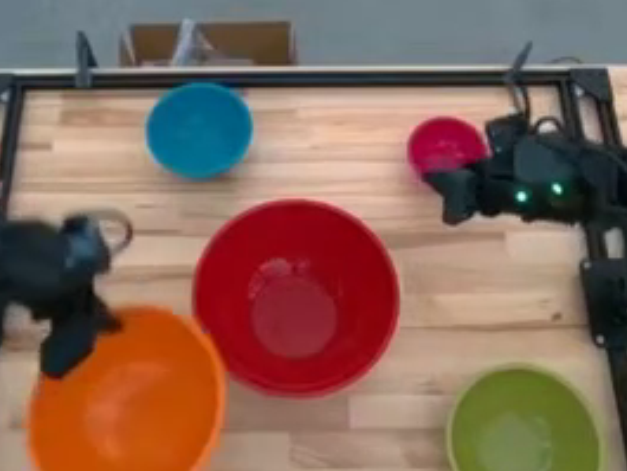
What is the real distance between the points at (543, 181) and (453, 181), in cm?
9.8
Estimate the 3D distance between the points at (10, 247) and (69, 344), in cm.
12.0
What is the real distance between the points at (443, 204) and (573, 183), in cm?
13.5
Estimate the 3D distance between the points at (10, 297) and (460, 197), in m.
0.46
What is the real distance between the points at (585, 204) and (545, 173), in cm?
7.9
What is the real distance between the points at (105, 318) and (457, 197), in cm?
39.5
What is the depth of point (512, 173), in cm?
81.5
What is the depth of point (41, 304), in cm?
75.7
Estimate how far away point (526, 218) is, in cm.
81.0
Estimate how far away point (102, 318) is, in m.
0.81
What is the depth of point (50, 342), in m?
0.74
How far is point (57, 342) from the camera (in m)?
0.73
